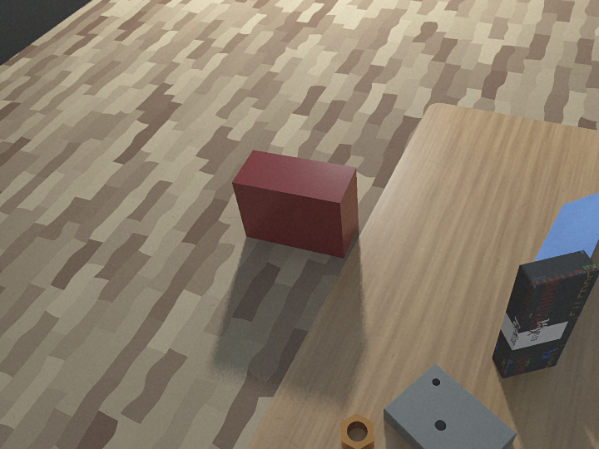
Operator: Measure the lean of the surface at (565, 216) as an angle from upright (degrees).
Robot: 41 degrees.
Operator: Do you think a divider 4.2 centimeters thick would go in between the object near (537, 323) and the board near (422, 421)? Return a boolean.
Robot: False
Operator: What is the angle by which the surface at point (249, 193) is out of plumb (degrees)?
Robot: 0 degrees.
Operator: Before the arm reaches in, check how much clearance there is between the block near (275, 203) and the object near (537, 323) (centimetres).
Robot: 13.0 centimeters.
